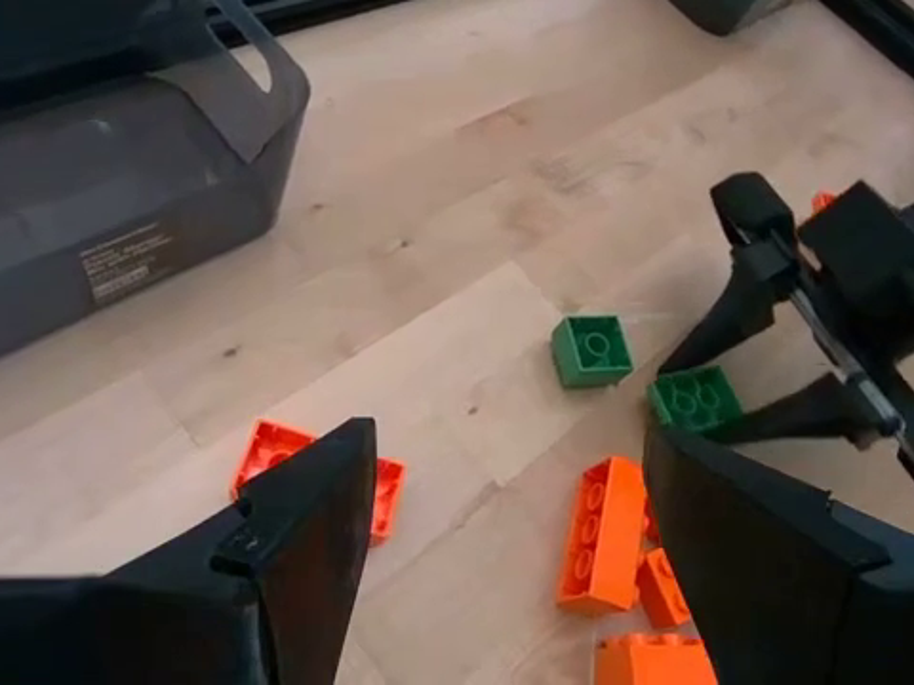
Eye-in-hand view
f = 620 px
Prompt: With image rows numbered from the top starting at zero, is the row number of the green brick near column 591, row 354 smaller than that of the orange block near column 595, row 590?
Response: yes

Prompt: Turning the photo 90 degrees so its left edge becomes the bottom, would the orange brick near column 663, row 602 be below or above the gripper?
Response: above

Prompt: Between saying the orange brick near column 663, row 602 is on the photo's right and saying it is on the photo's left, which is accurate, the second or the first?
Response: the first

